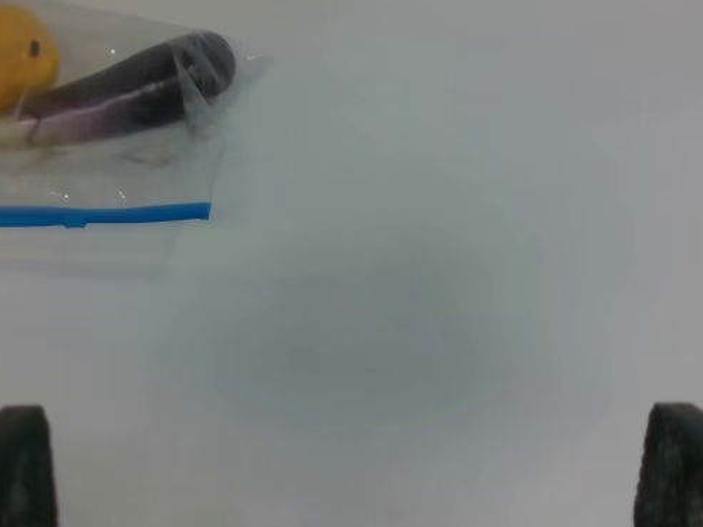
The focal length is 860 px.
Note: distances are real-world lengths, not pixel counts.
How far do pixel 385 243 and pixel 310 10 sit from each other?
0.23 metres

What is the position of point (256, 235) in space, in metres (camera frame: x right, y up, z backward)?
(-0.055, 0.017, -0.502)

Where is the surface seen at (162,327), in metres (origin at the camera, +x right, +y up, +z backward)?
(-0.101, -0.034, -0.461)

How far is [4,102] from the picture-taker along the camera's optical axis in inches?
20.19

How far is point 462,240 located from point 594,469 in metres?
0.15

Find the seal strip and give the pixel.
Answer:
(37, 215)

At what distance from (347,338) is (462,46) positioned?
0.27 m

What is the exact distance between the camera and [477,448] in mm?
422

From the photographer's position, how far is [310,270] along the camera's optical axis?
487 millimetres

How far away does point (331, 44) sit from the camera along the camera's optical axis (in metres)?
0.61

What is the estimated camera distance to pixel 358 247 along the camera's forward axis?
0.50 m

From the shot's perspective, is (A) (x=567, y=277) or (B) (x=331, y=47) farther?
(B) (x=331, y=47)

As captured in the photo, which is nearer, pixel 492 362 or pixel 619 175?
pixel 492 362

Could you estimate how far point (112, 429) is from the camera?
422 millimetres

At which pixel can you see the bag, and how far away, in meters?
[51,172], 0.516 meters

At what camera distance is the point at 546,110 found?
1.896 ft

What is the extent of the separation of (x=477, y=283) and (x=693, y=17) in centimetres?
31.0

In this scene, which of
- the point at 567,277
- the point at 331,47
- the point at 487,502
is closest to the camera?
the point at 487,502

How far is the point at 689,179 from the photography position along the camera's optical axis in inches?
21.31
